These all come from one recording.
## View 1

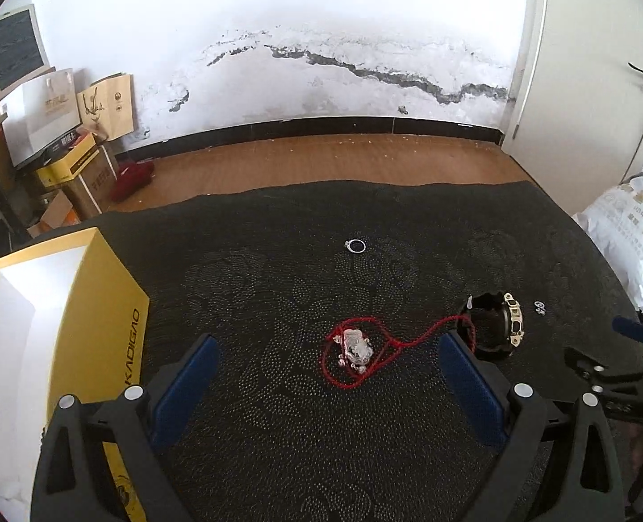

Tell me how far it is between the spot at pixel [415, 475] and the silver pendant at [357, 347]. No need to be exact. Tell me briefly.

Somewhere around 12 centimeters.

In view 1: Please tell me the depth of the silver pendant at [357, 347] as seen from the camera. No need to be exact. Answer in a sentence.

The silver pendant at [357, 347] sits about 21 centimeters away.

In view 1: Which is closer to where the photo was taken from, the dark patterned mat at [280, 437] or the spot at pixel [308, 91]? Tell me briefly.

the dark patterned mat at [280, 437]

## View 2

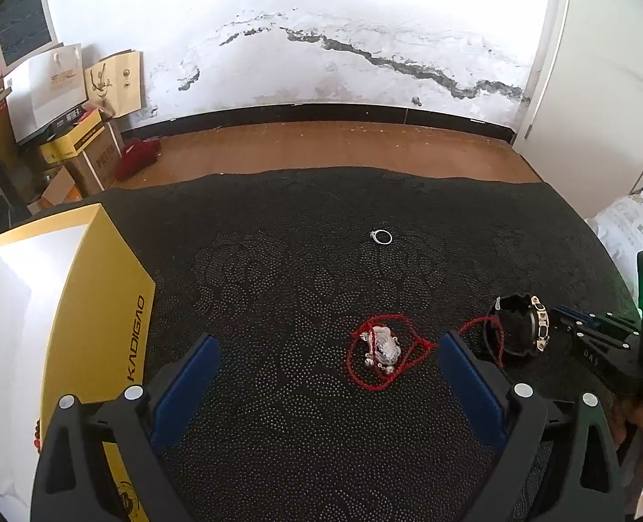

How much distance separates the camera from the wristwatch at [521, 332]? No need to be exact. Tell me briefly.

Somewhere near 19 centimeters.

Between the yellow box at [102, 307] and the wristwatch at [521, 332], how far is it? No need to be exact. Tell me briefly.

Just about 33 centimeters.

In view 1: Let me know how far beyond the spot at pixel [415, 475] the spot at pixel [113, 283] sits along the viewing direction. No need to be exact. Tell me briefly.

Approximately 3 centimeters.

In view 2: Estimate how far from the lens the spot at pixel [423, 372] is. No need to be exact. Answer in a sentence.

It's roughly 20 centimeters from the lens.

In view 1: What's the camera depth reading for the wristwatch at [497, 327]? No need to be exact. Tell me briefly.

20 centimeters from the camera.

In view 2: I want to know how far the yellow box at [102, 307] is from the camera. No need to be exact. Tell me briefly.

Looks like 14 centimeters.

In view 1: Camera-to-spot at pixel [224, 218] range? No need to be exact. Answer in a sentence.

It's roughly 33 centimeters from the lens.

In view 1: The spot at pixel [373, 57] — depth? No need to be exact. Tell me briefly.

110 centimeters.

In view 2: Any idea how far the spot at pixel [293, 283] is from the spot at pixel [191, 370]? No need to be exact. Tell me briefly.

Roughly 16 centimeters.

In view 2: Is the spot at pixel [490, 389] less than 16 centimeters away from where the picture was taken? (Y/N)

Y

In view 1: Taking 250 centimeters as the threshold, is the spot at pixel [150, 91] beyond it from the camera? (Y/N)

N

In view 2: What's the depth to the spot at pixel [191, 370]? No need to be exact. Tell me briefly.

Close to 8 centimeters.

